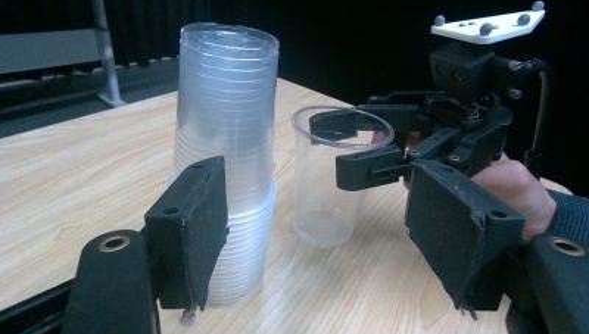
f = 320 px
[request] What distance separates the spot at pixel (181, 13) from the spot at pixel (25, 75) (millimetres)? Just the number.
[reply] 1105
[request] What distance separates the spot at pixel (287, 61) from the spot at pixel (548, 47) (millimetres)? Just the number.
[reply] 755
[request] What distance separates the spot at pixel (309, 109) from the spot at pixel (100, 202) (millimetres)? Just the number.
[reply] 221
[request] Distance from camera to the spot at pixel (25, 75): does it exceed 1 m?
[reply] Yes.
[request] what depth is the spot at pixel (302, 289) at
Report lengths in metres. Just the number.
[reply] 0.259
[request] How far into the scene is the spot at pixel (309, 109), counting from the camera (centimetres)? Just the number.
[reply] 25.1
